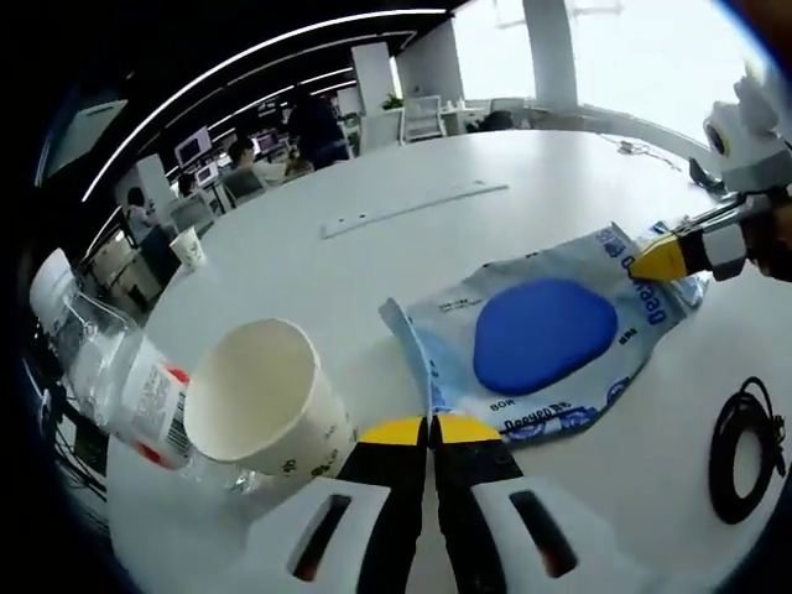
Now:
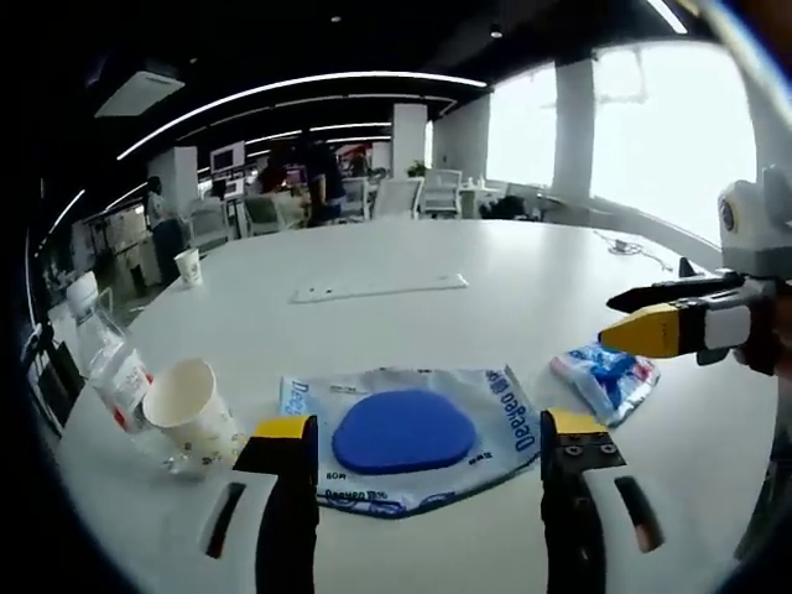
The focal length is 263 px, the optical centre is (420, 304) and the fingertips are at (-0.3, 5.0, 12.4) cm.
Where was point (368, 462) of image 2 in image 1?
[530, 376]
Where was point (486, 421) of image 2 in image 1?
[617, 292]
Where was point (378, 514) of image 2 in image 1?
[572, 428]
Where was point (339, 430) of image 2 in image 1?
[476, 352]
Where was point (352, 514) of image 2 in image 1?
[543, 442]
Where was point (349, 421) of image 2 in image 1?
[482, 338]
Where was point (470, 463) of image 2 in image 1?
[622, 342]
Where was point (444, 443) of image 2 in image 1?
[593, 327]
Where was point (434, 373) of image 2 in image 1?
[543, 254]
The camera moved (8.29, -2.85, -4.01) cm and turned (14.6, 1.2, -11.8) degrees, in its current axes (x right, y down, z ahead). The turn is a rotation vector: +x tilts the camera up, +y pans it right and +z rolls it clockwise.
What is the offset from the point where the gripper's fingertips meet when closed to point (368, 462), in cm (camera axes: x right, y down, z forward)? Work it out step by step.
Match in image 1: (530, 376)
Lens distortion: too large to triangulate
Estimated depth ≈ 16.0 cm
Right of the camera ≈ -3.7 cm
Down from the camera ≈ 11.2 cm
From the fingertips = (right, down, depth) - fingertips = (-3.7, 11.2, 16.0) - (-0.3, 5.0, 12.4) = (-3.4, 6.2, 3.6) cm
Between the fingers? no
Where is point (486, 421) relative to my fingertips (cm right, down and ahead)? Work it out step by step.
Match in image 1: (617, 292)
Lens distortion: too large to triangulate
Estimated depth ≈ 19.7 cm
Right of the camera ≈ 5.5 cm
Down from the camera ≈ 9.6 cm
From the fingertips = (right, down, depth) - fingertips = (5.5, 9.6, 19.7) - (-0.3, 5.0, 12.4) = (5.8, 4.6, 7.3) cm
Between the fingers? no
